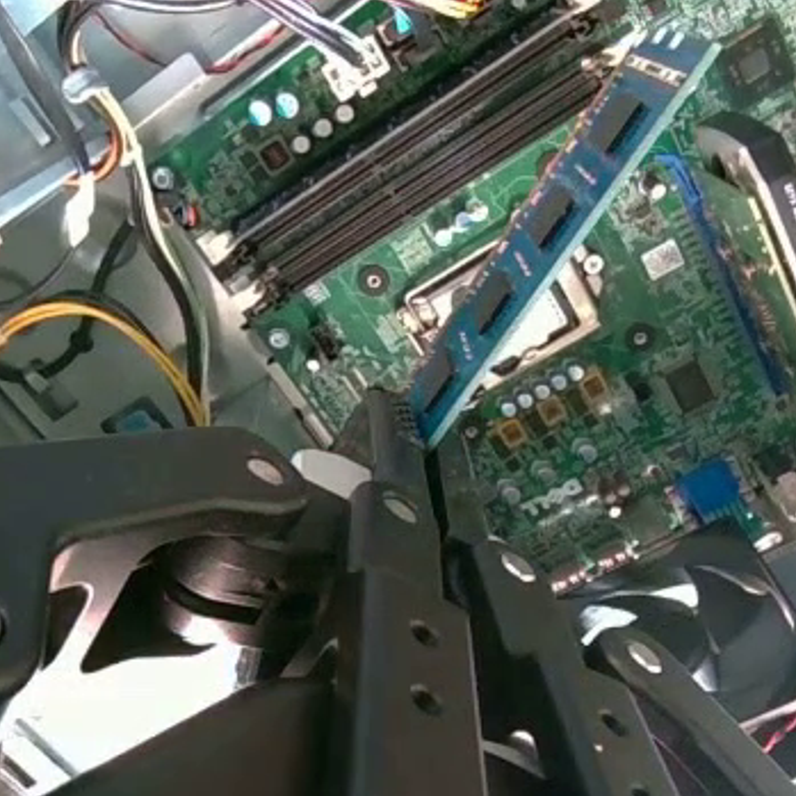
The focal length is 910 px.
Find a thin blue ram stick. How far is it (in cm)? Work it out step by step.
Pixel: (664, 67)
Edges: (415, 413), (685, 36)
Size in the image = sqrt((685 - 415)**2 + (413 - 36)**2) = 464 px
True size ~ 7.4 cm
Depth = focal length * true size / size in the image = 910 * 7.4 / 464 = 14.5 cm
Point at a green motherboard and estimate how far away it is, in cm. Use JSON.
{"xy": [669, 402], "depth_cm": 36.4}
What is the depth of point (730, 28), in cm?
29.4
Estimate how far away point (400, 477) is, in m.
0.140
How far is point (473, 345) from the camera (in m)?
0.162
